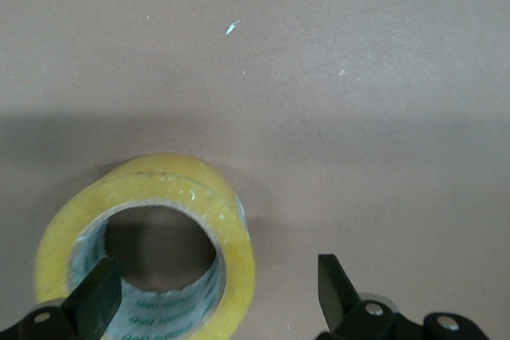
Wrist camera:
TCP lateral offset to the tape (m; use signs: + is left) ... 0.011
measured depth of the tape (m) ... 0.180
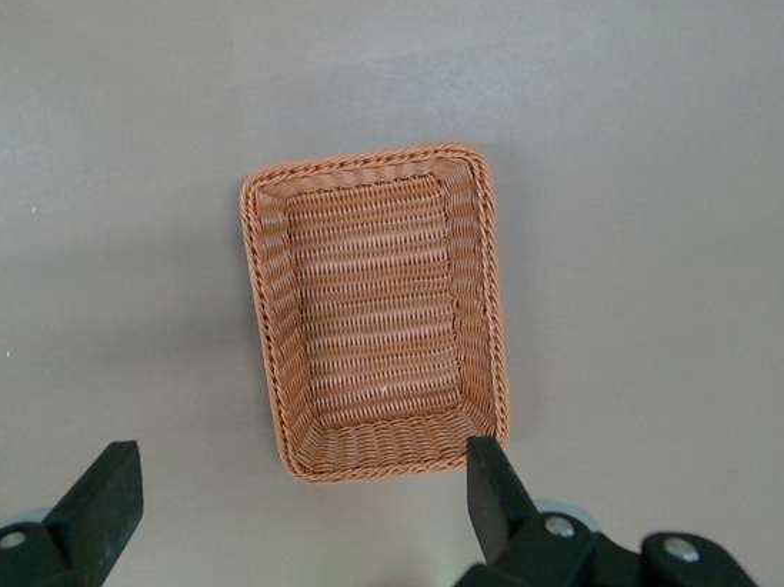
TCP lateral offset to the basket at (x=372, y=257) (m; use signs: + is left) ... -0.047
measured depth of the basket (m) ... 0.599
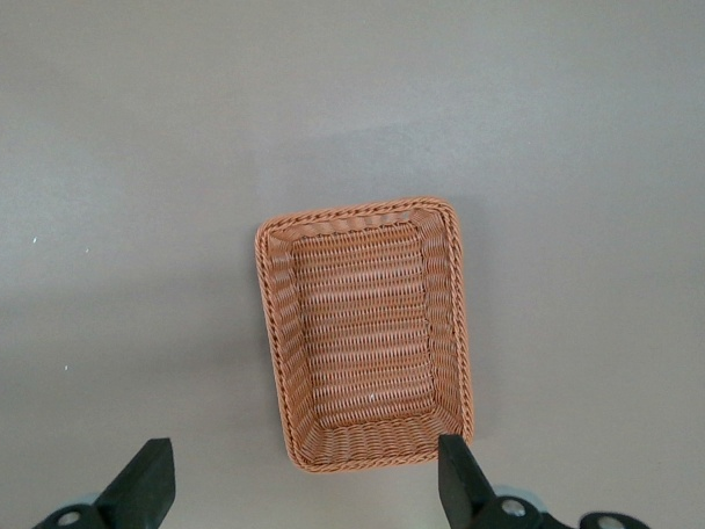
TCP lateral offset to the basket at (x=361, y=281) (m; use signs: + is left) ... -0.047
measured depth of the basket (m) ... 0.597
